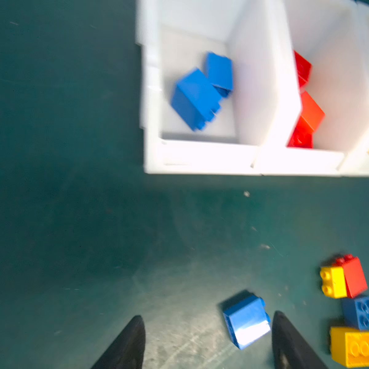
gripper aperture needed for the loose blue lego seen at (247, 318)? 4.1 cm
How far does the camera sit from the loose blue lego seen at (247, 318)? 20.0 cm
